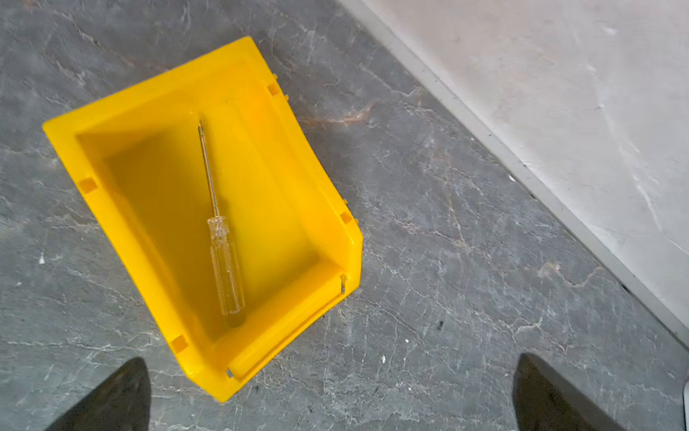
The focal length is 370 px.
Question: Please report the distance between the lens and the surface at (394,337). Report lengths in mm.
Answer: 331 millimetres

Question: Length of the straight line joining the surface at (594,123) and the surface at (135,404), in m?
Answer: 0.387 metres

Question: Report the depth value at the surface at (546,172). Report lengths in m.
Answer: 0.418 metres

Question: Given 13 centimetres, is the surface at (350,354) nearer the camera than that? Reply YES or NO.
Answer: NO

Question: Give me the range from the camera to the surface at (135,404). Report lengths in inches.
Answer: 3.6 inches

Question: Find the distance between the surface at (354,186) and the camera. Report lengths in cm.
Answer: 32.5 centimetres

